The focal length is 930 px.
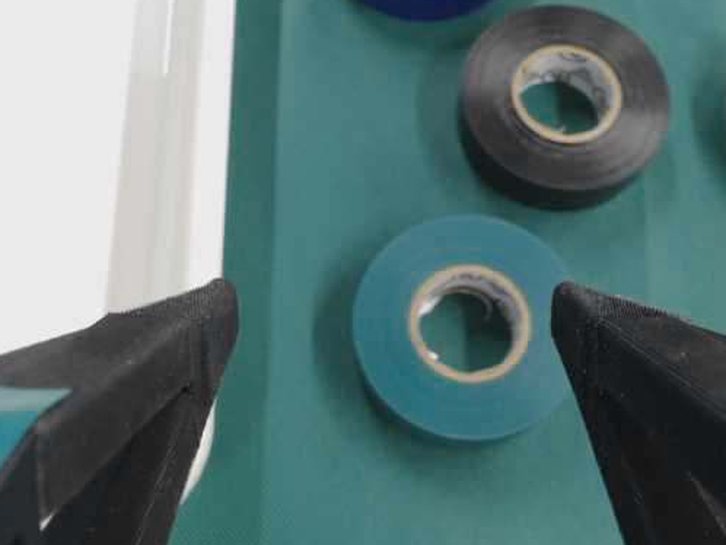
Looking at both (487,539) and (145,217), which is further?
(145,217)

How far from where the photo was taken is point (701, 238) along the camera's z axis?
0.313 metres

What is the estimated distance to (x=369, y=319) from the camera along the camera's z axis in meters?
0.283

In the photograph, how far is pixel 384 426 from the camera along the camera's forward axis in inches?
11.33

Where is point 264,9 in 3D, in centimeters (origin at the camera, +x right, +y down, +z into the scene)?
(-3.6, -9.6, 33.6)

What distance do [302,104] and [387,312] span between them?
87 millimetres

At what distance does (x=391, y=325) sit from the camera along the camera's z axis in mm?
282

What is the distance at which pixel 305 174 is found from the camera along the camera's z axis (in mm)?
315

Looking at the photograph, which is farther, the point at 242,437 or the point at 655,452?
the point at 242,437

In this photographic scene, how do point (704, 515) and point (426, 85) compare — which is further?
point (426, 85)

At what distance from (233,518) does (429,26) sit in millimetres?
184

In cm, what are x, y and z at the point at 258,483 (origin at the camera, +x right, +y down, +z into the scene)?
(-3.1, 6.4, 28.1)

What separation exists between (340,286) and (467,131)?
0.219 feet

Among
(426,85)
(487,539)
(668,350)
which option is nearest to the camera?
(668,350)

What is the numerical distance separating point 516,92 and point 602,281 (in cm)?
6.9

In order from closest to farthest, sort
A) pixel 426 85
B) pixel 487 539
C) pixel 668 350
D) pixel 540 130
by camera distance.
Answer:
pixel 668 350
pixel 487 539
pixel 540 130
pixel 426 85

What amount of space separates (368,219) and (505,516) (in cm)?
10.5

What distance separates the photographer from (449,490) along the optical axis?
28.2cm

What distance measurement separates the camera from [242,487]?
28.0 centimetres

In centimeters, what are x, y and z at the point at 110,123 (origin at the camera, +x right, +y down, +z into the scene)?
(-8.7, -5.1, 31.8)

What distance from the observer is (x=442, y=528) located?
0.278 m

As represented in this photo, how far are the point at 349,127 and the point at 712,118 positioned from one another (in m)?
0.129

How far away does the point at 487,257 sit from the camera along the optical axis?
0.291 meters
